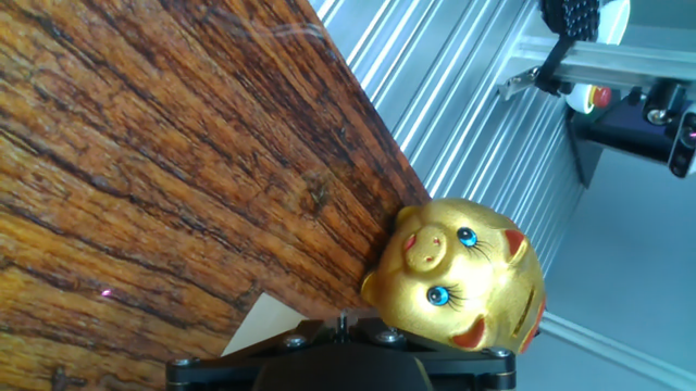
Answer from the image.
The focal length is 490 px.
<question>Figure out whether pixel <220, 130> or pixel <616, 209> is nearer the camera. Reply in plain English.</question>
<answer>The nearer to the camera, of pixel <616, 209> and pixel <220, 130>, is pixel <220, 130>.</answer>
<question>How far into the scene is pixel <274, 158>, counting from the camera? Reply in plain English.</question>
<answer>From the viewpoint of this photo, pixel <274, 158> is 28.3 centimeters away.</answer>
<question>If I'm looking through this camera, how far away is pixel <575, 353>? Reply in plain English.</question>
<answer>Measured from the camera, pixel <575, 353> is 84.0 centimeters away.</answer>
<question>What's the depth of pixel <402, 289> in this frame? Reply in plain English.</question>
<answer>Relative to the camera, pixel <402, 289> sits at a depth of 33.7 centimeters.</answer>
